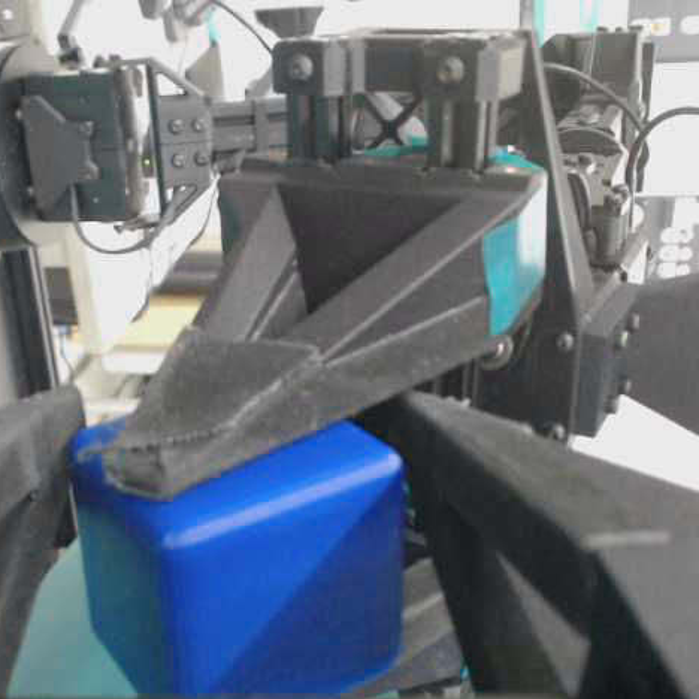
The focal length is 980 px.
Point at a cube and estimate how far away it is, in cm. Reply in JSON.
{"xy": [256, 584], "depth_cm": 13.4}
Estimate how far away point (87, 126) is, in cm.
53.3
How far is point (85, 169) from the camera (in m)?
0.542
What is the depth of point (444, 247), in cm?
16.2
